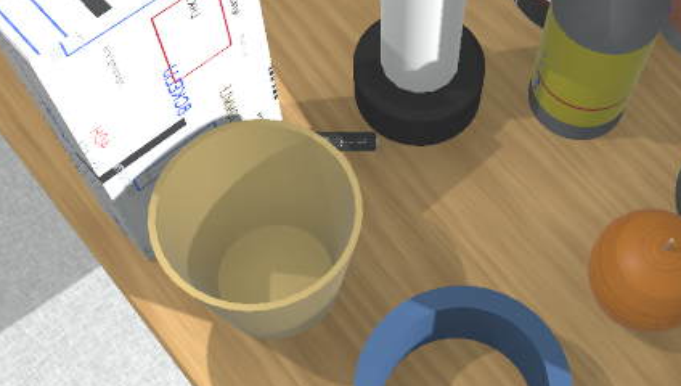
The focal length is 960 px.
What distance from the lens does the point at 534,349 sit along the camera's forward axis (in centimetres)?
42.7

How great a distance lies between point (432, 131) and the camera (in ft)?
1.66

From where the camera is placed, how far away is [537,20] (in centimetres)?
54.7

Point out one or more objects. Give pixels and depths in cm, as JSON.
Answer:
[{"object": "bottle", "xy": [601, 23], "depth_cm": 43.1}]

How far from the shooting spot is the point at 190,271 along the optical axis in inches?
17.62

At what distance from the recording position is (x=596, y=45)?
1.452 ft

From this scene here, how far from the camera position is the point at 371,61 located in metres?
0.51

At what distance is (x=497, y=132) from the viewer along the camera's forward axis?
0.53 metres
